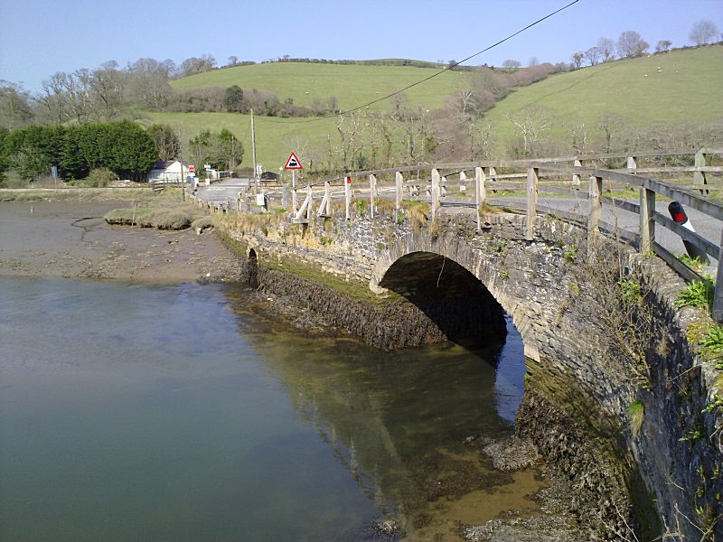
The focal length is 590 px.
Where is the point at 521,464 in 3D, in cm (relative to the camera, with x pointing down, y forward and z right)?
(285, 872, 234)

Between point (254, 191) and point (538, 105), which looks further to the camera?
point (538, 105)

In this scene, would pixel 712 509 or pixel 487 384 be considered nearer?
pixel 712 509

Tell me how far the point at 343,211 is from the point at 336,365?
4.46m

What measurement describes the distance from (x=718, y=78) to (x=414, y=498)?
5275 cm

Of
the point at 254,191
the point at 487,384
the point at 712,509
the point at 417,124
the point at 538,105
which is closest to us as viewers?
the point at 712,509

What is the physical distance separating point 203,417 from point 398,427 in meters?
3.57

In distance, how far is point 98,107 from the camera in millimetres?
75500

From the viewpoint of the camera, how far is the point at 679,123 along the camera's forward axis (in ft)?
125

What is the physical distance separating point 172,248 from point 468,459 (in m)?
20.9

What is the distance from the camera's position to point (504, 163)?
971 cm

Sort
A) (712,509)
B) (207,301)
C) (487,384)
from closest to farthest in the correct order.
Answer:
1. (712,509)
2. (487,384)
3. (207,301)

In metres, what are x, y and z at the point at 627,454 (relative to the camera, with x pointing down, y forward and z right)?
(2.05, 6.61, 2.96)

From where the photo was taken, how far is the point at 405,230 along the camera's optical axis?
13.0 m

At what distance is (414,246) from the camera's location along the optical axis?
12.6m

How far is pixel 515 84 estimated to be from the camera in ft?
220

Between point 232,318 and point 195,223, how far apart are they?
14.5 metres

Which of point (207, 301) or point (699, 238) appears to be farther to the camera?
point (207, 301)

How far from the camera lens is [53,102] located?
73.8m

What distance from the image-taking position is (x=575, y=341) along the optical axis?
8172 millimetres

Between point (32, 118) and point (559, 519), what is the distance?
83805 millimetres

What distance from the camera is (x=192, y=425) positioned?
10602mm

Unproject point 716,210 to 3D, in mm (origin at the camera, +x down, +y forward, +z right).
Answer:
(-469, 4559, 2725)
